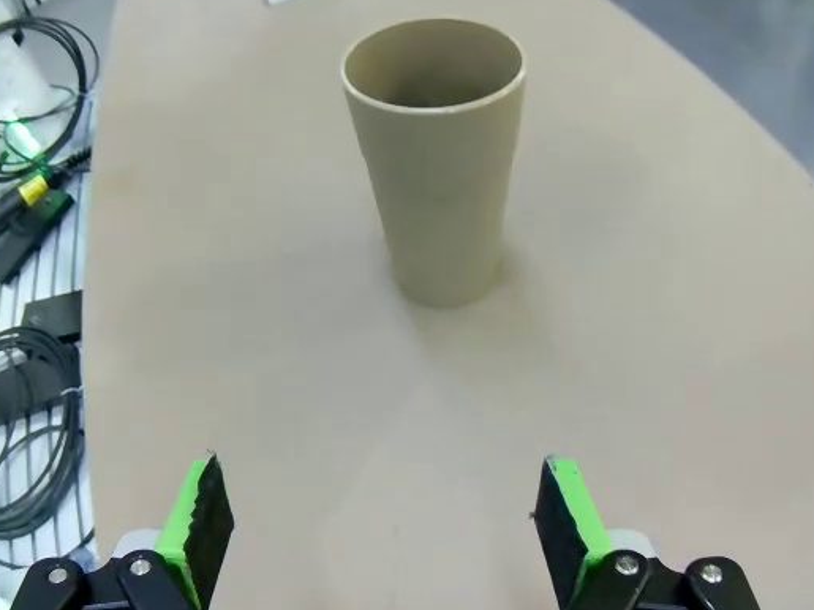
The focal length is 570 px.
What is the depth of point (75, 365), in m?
0.526
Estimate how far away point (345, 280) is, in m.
0.379
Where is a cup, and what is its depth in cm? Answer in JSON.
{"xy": [433, 157], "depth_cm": 24.9}
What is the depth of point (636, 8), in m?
2.198
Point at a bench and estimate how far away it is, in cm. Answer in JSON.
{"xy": [667, 299], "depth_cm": 34.2}
